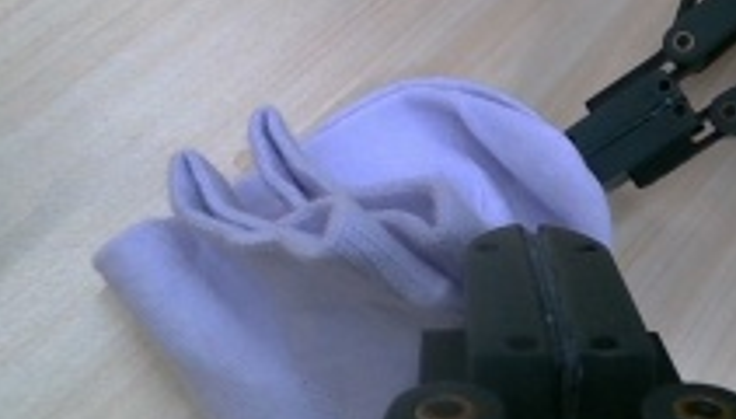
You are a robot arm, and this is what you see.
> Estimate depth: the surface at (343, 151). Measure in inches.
About 6.5 in
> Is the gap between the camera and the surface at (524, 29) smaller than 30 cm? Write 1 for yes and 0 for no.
1
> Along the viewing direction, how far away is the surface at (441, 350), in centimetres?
About 8.9 cm
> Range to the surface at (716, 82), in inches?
About 9.5 in
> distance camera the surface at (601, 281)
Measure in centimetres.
About 9.2 cm
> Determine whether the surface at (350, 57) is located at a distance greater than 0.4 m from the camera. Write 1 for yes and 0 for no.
0
